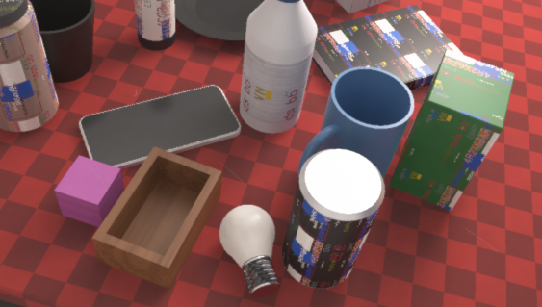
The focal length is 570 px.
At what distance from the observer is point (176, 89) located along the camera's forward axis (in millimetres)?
636

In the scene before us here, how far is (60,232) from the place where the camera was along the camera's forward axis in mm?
517

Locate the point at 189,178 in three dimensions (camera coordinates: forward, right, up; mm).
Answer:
(539, -76, -23)

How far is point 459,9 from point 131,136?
488 mm

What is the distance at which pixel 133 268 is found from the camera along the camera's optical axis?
490mm

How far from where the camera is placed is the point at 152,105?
60.7cm

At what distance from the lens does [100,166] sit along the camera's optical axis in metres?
0.52

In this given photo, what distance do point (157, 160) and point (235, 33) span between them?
229mm

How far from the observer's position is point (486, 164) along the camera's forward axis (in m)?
0.61

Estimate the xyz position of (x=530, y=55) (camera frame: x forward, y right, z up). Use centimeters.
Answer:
(73.8, 34.3, 12.9)

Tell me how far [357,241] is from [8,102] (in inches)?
13.52

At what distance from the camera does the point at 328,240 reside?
1.433 feet

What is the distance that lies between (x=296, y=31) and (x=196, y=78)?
0.17 meters

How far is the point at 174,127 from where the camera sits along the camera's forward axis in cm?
59.2
